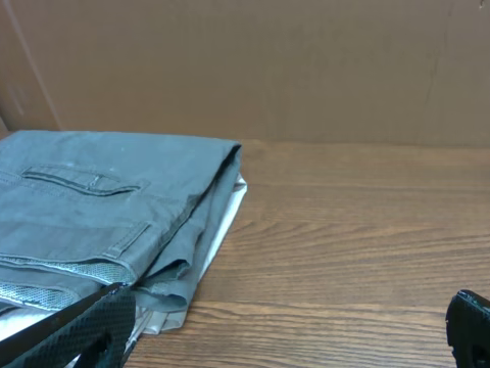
The arm's lateral step to align the jaws with the grey cloth at 96,204 is 18.3cm to the left.
Moving straight along its axis, the tool tip reaches the level of the grey cloth at 96,204 after 19.5cm.
